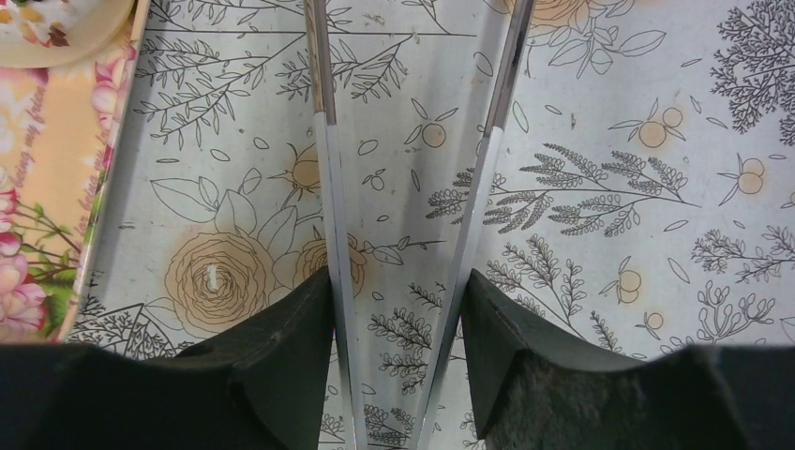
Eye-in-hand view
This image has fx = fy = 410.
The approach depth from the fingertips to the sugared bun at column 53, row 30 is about 0.037 metres.
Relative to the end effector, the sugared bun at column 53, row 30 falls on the left.
